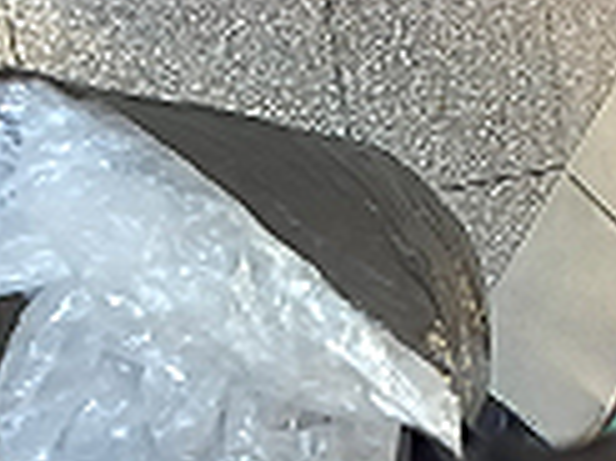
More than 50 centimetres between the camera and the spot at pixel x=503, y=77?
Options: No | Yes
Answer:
Yes
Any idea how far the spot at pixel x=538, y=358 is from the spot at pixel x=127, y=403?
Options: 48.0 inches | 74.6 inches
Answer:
48.0 inches
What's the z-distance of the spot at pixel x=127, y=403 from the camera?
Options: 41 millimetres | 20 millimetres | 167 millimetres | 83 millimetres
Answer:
167 millimetres
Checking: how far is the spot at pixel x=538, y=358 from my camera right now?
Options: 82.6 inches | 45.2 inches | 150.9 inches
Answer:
45.2 inches
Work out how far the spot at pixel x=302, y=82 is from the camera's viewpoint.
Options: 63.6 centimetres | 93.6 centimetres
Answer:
93.6 centimetres
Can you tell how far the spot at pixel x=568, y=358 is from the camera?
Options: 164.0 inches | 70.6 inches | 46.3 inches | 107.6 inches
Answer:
46.3 inches
